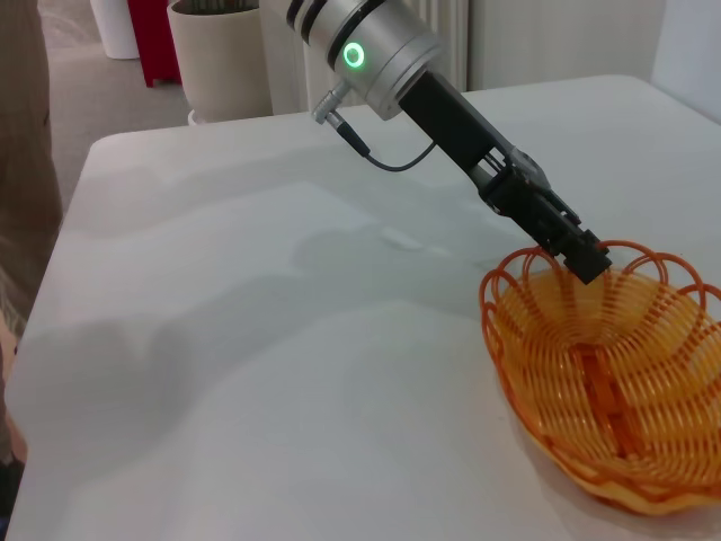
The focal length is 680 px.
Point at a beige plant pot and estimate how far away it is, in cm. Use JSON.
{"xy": [219, 47], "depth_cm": 173.1}
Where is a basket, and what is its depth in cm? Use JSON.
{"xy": [610, 363], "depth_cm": 37.1}
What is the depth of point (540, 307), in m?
0.386
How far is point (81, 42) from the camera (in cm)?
291.4
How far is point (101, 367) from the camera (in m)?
0.394
